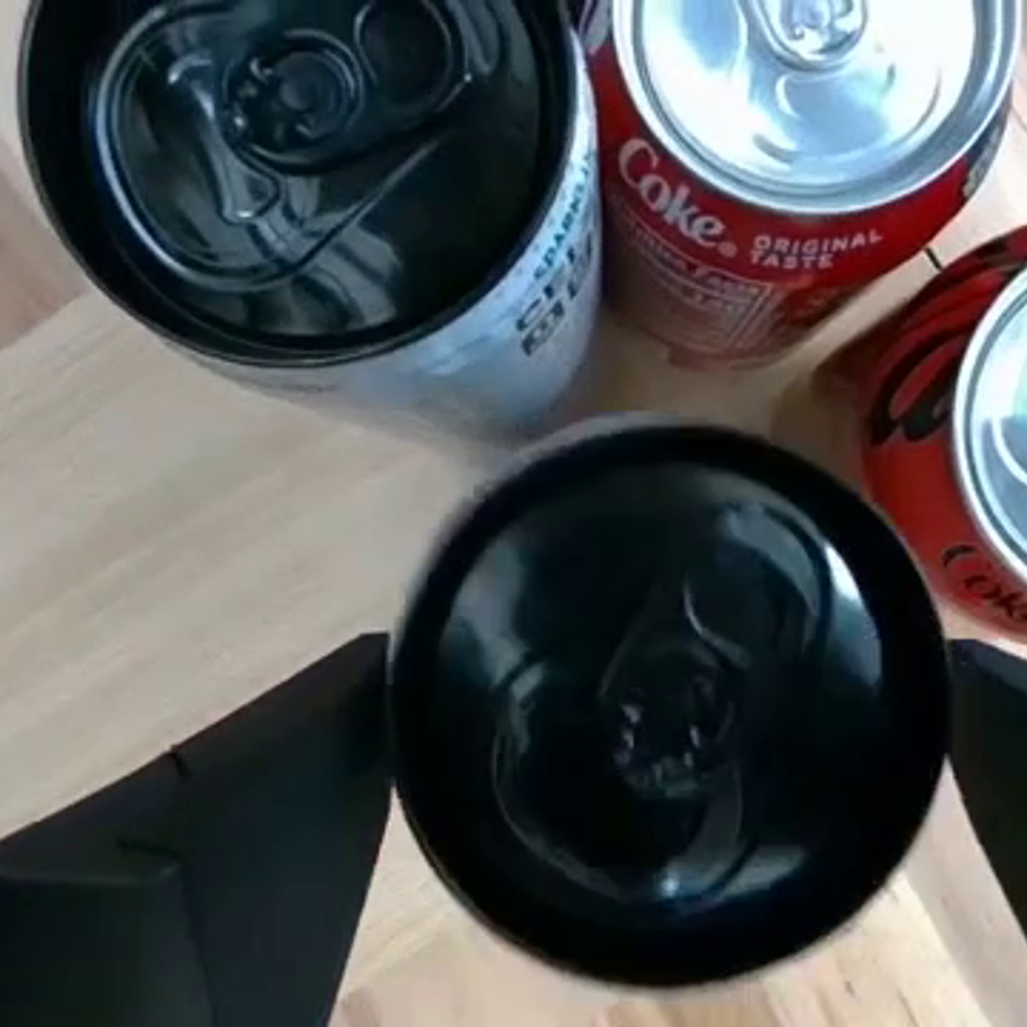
### Can I get the width of the black-topped can at 674,674? (Unit: cm) Digits only.
5.8

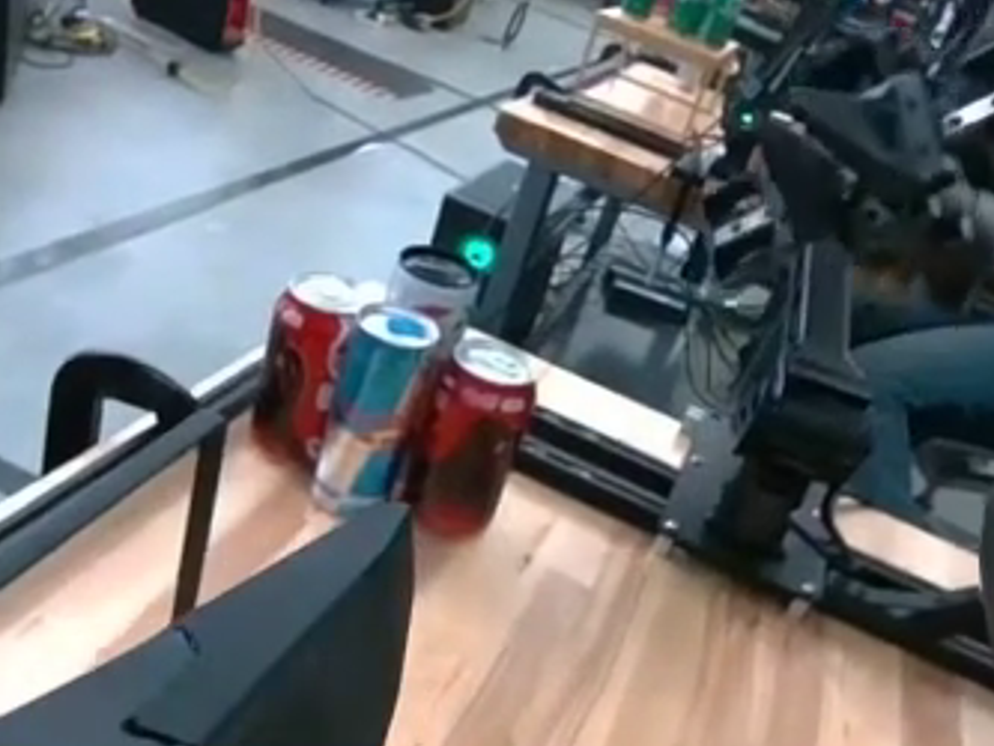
### Can I get the width of the red can at 476,419? (Unit: cm) Digits only.
5.5

